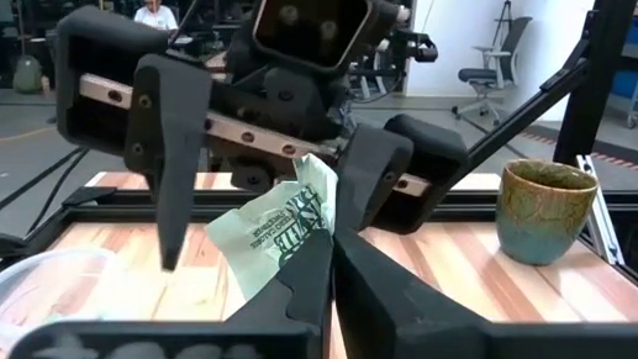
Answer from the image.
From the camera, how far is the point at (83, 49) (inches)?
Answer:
The point at (83, 49) sits about 6.1 inches away.
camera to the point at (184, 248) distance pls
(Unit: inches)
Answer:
20.2 inches or so.
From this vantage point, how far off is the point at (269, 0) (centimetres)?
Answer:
About 16.3 centimetres from the camera.
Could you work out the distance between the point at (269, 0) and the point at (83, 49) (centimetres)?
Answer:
It's about 7.9 centimetres.
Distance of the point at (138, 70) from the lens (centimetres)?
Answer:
14.7 centimetres.
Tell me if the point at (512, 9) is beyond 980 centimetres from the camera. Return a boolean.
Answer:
false
